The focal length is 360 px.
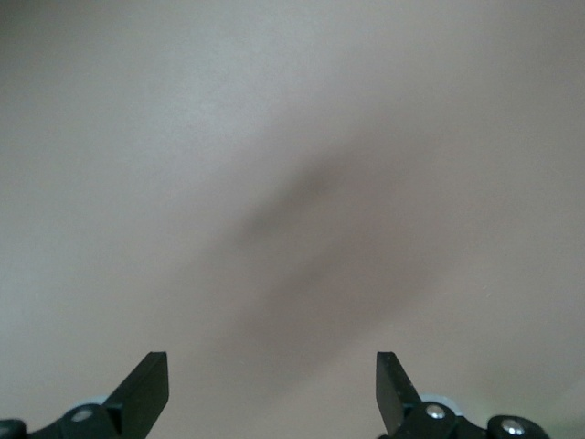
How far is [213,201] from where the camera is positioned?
443 millimetres

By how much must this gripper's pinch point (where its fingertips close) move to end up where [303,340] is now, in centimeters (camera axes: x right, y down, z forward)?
(2.3, 10.9, 35.4)

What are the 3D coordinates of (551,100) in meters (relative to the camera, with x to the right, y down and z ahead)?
(0.330, -0.159, 0.452)

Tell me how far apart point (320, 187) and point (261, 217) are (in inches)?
3.30

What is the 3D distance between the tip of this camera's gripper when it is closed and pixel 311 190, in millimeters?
308

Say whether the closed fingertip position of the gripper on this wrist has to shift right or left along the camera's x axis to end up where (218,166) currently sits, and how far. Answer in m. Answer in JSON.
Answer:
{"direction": "left", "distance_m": 0.084}

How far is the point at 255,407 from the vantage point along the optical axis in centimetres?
54.5

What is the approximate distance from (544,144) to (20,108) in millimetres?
642

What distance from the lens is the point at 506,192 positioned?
0.484 meters

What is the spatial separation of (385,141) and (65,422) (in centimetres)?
42.0

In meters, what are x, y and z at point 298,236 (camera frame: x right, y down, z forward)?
(0.004, 0.017, 0.469)

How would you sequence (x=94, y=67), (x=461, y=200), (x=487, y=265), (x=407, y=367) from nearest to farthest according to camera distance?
(x=94, y=67), (x=461, y=200), (x=487, y=265), (x=407, y=367)

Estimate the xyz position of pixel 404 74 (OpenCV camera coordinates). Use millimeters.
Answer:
(131, -179, 424)

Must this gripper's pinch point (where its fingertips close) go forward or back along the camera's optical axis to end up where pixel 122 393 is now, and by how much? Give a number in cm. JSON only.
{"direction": "back", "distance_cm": 4.8}

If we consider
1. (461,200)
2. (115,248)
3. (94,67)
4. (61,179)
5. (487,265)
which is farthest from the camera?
(487,265)

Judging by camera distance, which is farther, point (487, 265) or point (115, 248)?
point (487, 265)

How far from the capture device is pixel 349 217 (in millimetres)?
469

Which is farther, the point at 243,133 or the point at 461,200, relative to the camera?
the point at 461,200

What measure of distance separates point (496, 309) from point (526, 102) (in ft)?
0.986

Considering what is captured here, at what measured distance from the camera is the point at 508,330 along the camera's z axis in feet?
1.816

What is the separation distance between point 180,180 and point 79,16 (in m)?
0.197

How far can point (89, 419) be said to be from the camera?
101mm

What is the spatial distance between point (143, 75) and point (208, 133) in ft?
0.305

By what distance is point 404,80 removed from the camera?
1.396 ft

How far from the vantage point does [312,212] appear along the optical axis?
0.461m

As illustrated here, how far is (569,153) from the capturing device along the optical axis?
0.477m
